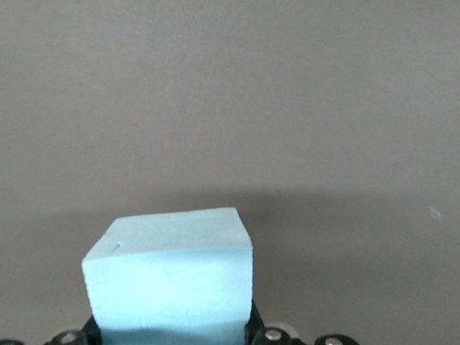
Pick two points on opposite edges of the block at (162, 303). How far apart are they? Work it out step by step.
Physical span ≈ 6.0 cm
Edge pixels: (92, 310), (251, 296)
Span in pixels = sqrt((251 - 92)^2 + (310 - 296)^2) = 160 px
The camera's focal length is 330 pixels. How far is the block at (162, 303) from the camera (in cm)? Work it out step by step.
Depth = focal length * physical span / span in pixels = 330 * 6.0 / 160 = 12.4 cm
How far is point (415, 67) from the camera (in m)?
0.25
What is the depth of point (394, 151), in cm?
26.6
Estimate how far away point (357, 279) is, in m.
0.29
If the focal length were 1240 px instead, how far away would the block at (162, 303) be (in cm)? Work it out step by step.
Depth = focal length * physical span / span in pixels = 1240 * 6.0 / 160 = 46.5 cm
